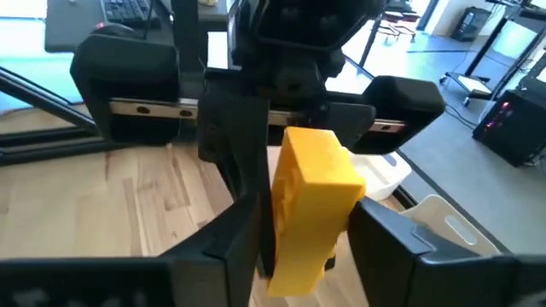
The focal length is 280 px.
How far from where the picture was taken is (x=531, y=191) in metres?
2.195

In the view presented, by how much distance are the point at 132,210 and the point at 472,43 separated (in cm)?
621.0

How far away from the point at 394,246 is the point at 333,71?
13.0 cm

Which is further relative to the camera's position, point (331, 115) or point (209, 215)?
point (209, 215)

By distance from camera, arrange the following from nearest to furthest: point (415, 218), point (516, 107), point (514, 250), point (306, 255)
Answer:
point (306, 255), point (415, 218), point (514, 250), point (516, 107)

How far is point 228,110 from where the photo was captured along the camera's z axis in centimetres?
13.7

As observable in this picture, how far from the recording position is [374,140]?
0.615ft

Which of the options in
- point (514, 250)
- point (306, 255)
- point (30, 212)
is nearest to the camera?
point (306, 255)

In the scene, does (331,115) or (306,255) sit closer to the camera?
(306,255)

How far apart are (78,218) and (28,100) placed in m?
0.206

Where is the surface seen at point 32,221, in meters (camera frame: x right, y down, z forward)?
(-0.379, 0.104, 0.422)

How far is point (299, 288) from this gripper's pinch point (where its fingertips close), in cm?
4.5

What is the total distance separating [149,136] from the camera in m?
0.167

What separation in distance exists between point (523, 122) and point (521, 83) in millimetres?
355

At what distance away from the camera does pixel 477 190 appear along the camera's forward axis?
6.870 feet

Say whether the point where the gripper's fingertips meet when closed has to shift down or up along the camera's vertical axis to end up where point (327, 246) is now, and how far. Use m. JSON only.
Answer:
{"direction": "down", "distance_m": 0.018}

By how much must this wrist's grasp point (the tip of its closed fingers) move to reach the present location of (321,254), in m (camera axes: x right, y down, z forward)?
(0.007, 0.022, 0.002)

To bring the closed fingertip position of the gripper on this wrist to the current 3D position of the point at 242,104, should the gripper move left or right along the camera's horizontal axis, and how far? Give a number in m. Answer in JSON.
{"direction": "left", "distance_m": 0.028}

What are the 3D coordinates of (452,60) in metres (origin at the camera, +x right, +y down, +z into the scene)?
(2.731, -1.457, 4.279)

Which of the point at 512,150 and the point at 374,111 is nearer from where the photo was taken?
the point at 374,111

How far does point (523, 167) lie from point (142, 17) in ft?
10.170

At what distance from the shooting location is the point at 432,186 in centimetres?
205.1

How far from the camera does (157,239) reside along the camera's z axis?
43.5cm

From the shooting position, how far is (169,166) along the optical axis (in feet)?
1.822

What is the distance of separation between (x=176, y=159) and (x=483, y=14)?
6.181 m

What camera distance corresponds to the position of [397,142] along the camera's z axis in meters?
0.189

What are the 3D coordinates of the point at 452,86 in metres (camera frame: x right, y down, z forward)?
(2.241, -0.867, 3.514)
